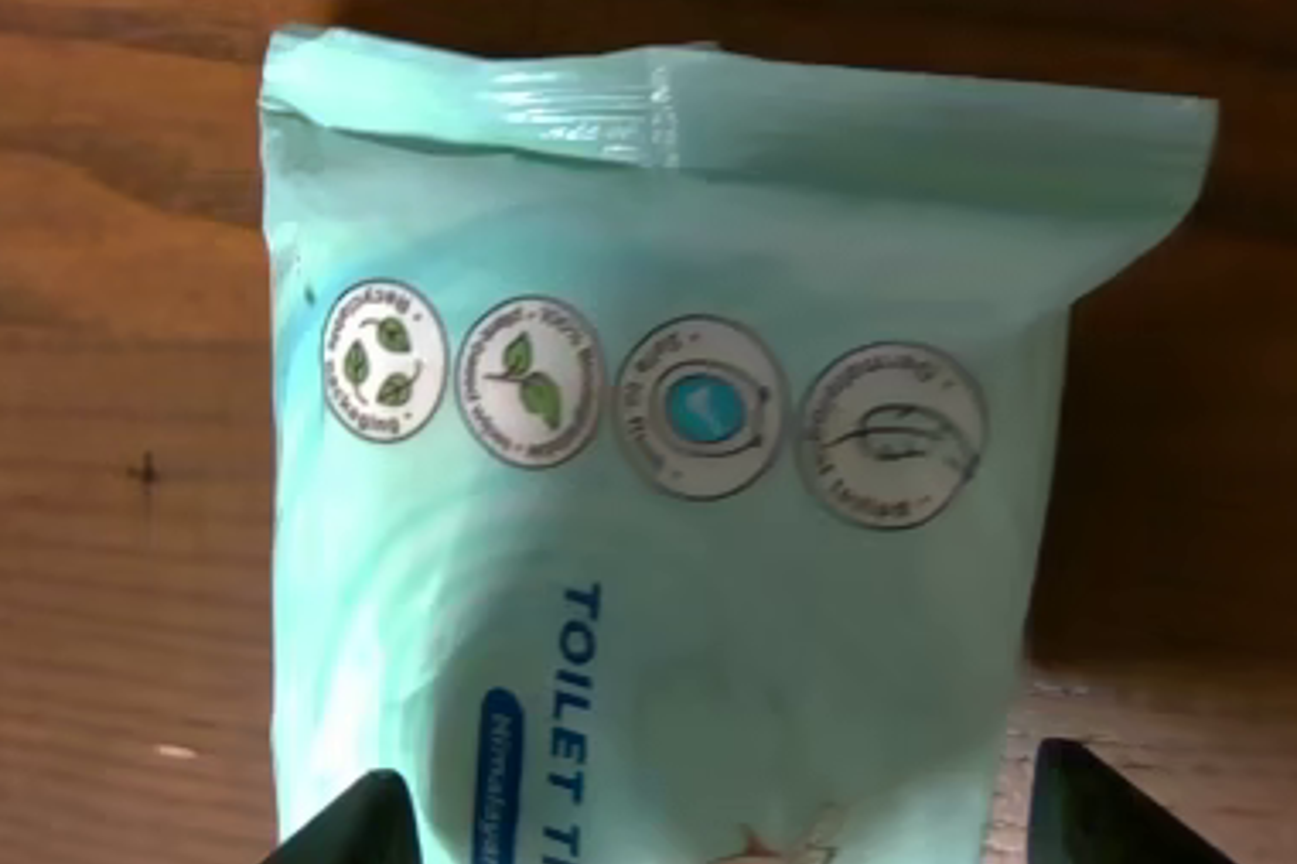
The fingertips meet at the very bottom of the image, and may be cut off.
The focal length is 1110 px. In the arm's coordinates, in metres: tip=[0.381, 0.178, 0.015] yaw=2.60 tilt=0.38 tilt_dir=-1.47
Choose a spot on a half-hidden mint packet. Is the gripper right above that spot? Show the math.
Half-hidden mint packet: pixel (680, 278)
Spot straight below the gripper: (693, 856)
Gap right in the picture ≈ -0.001 m
Gap up in the picture ≈ 0.048 m
Picture right, in the arm's axes = (cos(yaw), sin(yaw)) = (cos(2.60), sin(2.60)) = (-0.857, 0.516)
Picture up, in the arm's axes = (-sin(yaw), cos(yaw)) = (-0.516, -0.857)
Move = gap right · picture right + gap up · picture up = -0.001 · (-0.857, 0.516) + 0.048 · (-0.516, -0.857) = (-0.024, -0.042) m
New position = tip + move = (0.381, 0.178) + (-0.024, -0.042) = (0.357, 0.136) m
Distance to move = √((-0.024)² + (-0.042)²) = 0.048 m
Lined up (within 0.02 m)? 0.048 ≥ 0.02, so no
